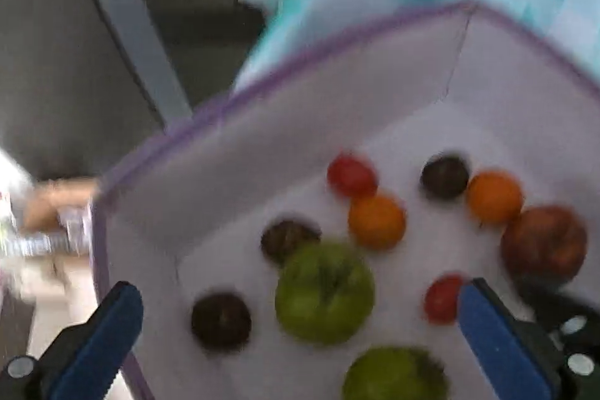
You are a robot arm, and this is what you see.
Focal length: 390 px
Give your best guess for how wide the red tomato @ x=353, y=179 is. 0.040 metres
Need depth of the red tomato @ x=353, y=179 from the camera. 0.287 metres
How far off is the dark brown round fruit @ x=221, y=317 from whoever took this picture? 0.242 metres
